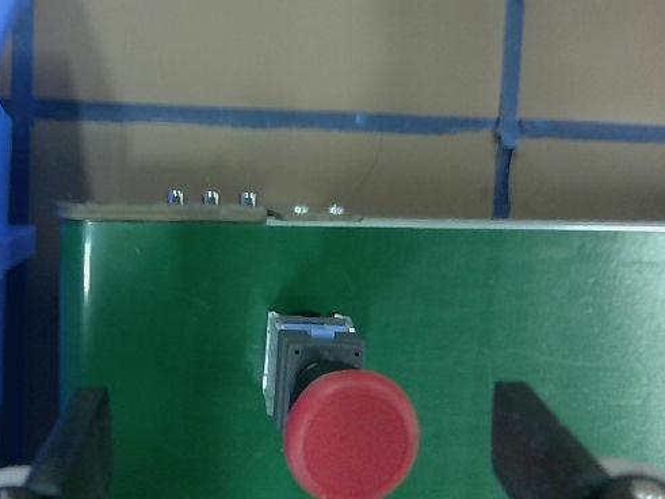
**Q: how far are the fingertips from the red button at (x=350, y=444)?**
It's 3.9 centimeters.

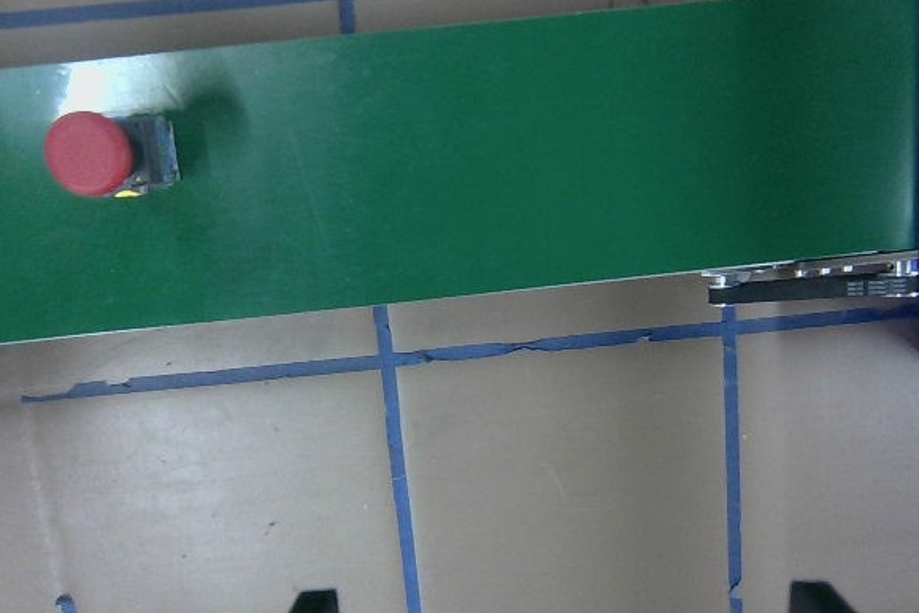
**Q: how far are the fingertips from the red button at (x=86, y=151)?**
It's 33.1 centimeters.

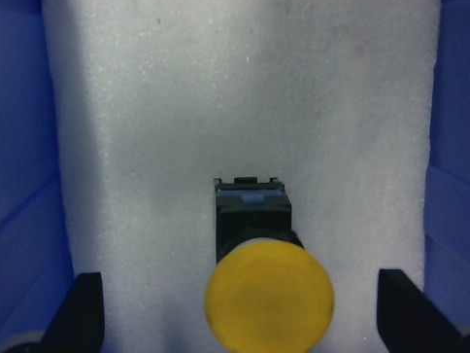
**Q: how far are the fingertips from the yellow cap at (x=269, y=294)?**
It's 3.1 centimeters.

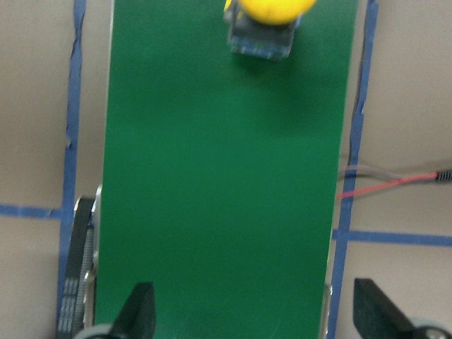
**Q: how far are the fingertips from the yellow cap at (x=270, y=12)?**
It's 12.8 centimeters.

